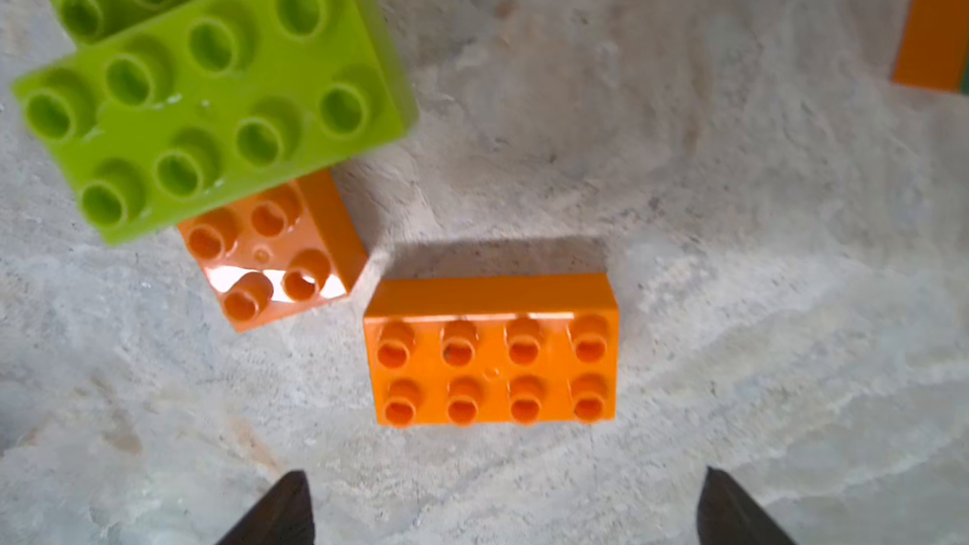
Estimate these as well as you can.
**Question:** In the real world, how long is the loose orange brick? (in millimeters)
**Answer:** roughly 62 millimeters

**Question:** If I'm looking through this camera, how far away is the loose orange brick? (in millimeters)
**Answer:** roughly 129 millimeters

